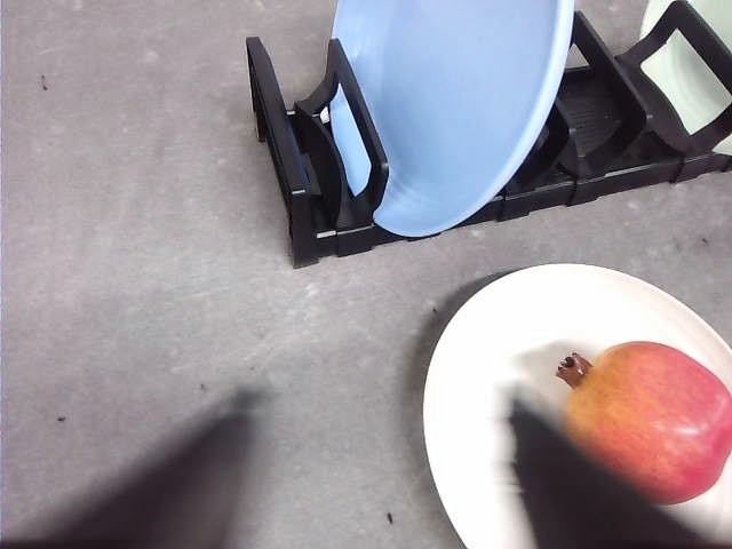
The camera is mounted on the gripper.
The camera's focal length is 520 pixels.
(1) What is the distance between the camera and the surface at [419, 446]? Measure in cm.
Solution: 29.6 cm
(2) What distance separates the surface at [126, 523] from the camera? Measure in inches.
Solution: 2.9 in
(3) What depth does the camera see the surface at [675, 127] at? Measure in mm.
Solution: 403 mm
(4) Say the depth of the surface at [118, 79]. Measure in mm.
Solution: 393 mm
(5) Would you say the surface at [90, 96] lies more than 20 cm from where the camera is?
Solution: yes
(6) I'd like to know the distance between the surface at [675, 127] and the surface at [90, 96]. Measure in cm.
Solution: 44.0 cm
